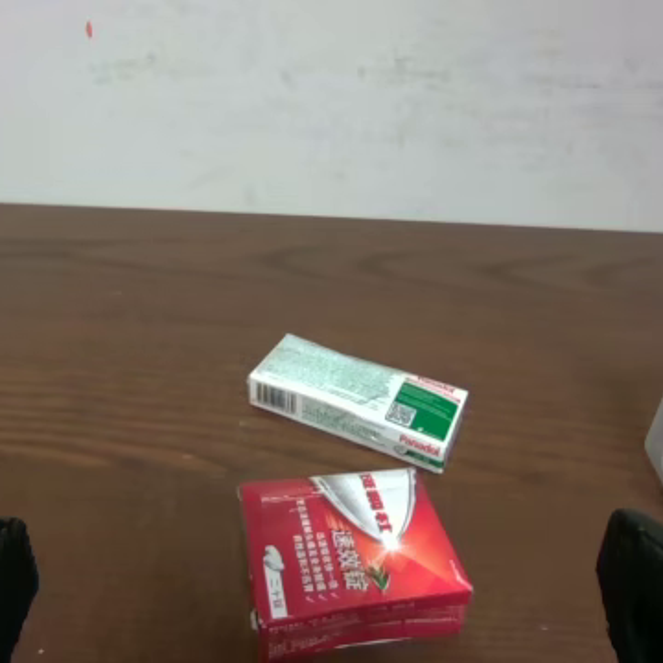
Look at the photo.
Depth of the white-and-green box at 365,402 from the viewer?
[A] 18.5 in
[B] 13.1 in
B
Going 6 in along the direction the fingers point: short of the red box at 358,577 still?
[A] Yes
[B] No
B
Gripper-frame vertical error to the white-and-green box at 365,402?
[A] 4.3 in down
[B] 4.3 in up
A
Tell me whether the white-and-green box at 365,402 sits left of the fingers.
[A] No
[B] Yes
A
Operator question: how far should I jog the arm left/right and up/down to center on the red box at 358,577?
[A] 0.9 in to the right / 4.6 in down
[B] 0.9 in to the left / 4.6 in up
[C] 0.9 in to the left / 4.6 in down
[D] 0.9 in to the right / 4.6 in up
A
